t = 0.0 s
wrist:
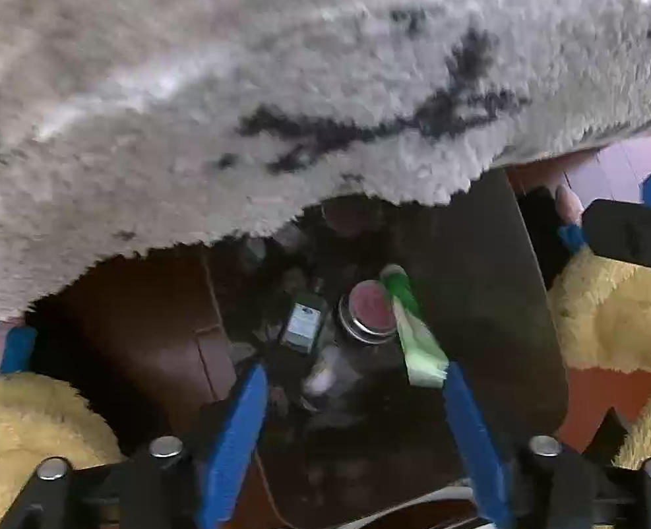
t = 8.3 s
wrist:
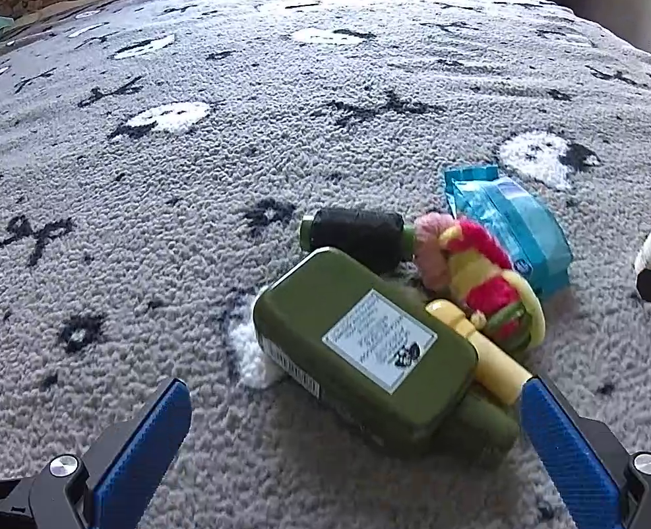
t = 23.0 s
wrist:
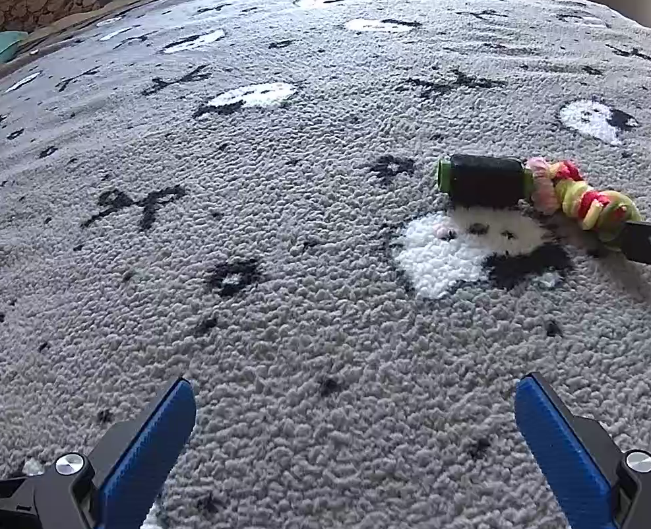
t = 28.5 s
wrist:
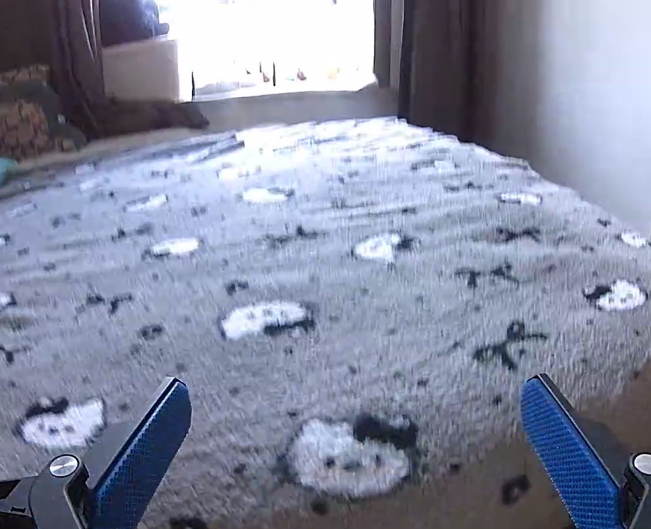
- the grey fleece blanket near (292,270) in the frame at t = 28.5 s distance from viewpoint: 50 centimetres
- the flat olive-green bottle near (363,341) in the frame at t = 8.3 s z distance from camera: 14 centimetres
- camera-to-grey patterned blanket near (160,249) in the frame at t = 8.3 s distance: 21 centimetres
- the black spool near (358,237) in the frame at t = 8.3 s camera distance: 18 centimetres
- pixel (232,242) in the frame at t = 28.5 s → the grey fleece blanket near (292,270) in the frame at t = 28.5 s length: 13 centimetres
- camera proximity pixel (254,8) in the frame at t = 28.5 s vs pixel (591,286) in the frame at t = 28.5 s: pixel (591,286) in the frame at t = 28.5 s
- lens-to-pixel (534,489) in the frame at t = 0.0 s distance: 6 centimetres
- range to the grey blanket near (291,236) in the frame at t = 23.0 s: 21 centimetres
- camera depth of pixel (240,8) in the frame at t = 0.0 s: 6 centimetres
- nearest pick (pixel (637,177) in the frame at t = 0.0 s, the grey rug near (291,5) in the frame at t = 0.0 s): the grey rug near (291,5) in the frame at t = 0.0 s
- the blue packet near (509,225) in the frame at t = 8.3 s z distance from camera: 19 centimetres
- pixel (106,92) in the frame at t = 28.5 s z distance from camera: 150 centimetres
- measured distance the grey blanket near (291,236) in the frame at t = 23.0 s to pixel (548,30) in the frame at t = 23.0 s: 51 centimetres
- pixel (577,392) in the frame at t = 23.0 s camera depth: 14 centimetres
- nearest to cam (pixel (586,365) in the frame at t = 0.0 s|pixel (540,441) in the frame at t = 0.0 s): pixel (540,441) in the frame at t = 0.0 s
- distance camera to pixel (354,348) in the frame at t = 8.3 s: 13 centimetres
